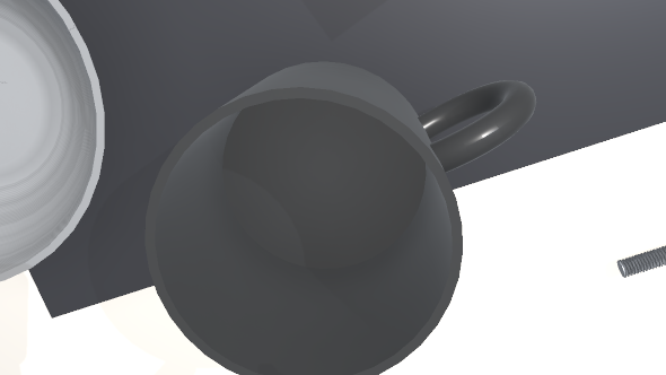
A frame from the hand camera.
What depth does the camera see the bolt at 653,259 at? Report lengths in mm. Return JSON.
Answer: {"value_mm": 286}
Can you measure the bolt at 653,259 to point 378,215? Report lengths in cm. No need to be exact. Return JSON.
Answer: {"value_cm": 12}
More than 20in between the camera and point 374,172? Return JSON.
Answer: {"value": false}
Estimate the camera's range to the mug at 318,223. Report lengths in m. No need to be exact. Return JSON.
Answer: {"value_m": 0.29}
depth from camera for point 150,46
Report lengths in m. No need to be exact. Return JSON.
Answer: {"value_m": 0.28}
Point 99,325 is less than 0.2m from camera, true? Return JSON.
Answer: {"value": false}
